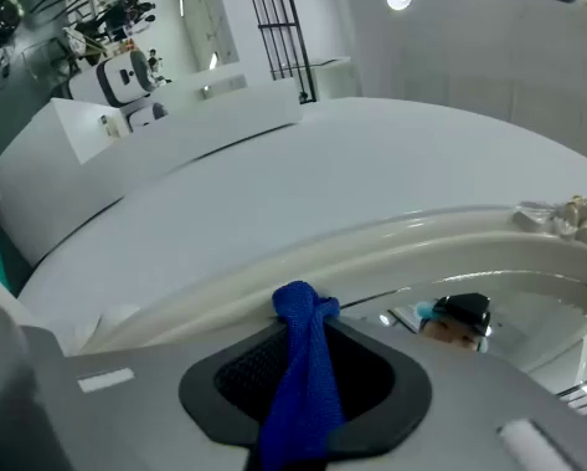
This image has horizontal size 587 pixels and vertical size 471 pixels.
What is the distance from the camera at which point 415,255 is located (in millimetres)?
107

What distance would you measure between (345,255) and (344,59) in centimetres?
500.0

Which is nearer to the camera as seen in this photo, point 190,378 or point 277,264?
point 190,378

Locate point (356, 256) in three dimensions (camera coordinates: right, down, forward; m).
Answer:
(0.040, 0.014, 0.116)

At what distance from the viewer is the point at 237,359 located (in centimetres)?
6.4

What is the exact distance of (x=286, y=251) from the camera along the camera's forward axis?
13.7 centimetres

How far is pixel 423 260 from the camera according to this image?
0.347ft

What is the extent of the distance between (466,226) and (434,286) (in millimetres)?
50

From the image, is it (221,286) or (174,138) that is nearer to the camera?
(221,286)

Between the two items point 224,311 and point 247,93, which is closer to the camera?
point 224,311

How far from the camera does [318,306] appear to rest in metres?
0.106

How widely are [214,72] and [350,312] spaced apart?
3646 mm

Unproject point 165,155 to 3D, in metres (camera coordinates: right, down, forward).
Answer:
(-0.651, -0.388, 0.807)

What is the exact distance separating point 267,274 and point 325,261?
0.039 meters

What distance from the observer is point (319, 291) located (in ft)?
0.377

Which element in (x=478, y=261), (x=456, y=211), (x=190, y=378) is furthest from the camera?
(x=456, y=211)

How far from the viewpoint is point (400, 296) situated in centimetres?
12.1

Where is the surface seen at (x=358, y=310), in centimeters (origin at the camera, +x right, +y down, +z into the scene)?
(4.9, 5.8, 13.6)

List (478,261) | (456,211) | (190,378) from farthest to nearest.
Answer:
(456,211)
(478,261)
(190,378)

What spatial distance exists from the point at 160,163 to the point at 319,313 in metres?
1.067

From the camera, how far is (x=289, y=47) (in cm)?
267.5

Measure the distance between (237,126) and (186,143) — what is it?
0.909 feet

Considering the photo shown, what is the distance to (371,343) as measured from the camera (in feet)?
0.236
